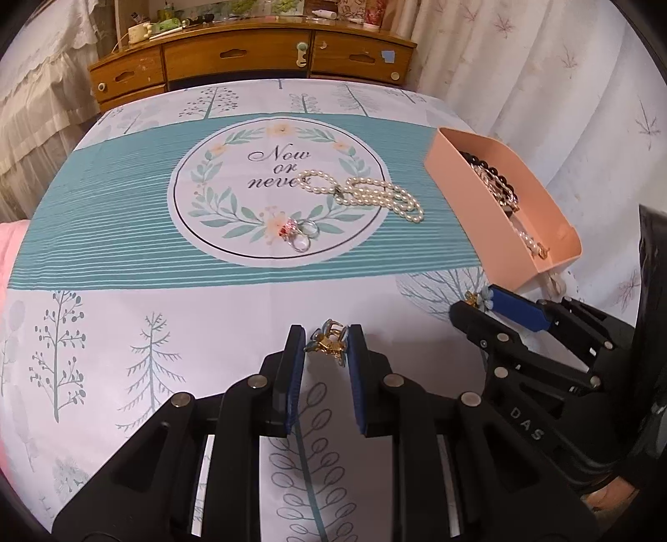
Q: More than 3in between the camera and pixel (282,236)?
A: Yes.
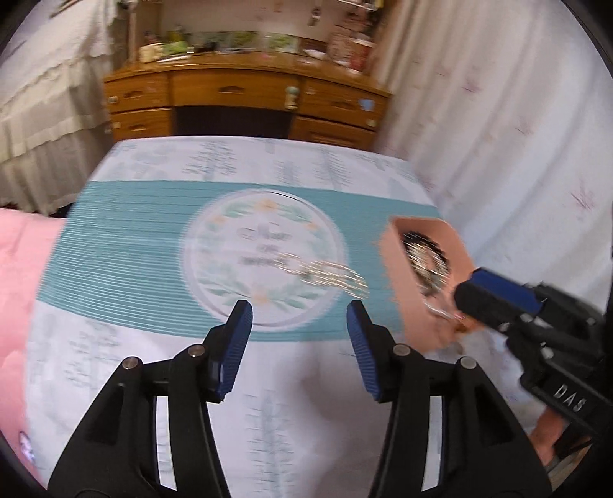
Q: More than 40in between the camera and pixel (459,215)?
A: No.
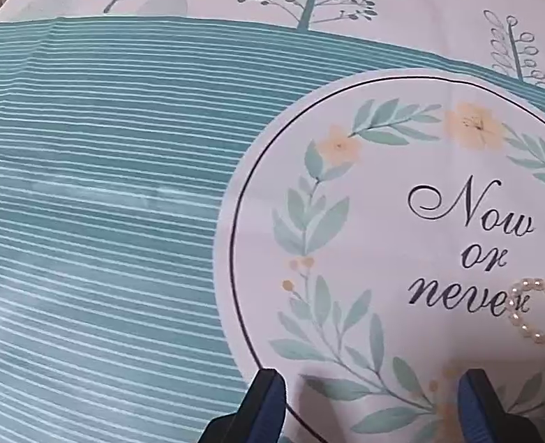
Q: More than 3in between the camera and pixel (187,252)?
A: Yes.
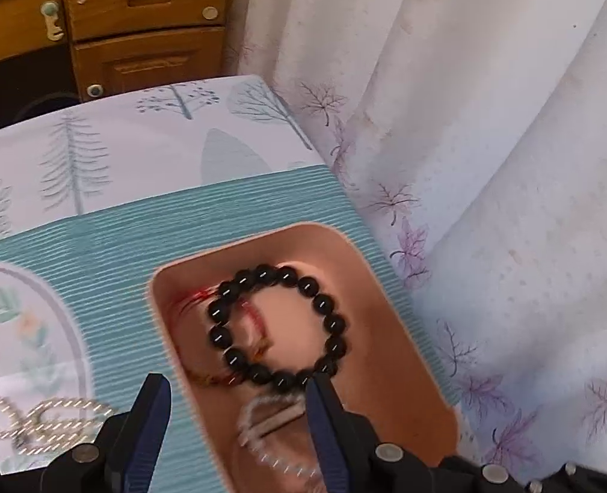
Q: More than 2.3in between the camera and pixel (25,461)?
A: Yes.
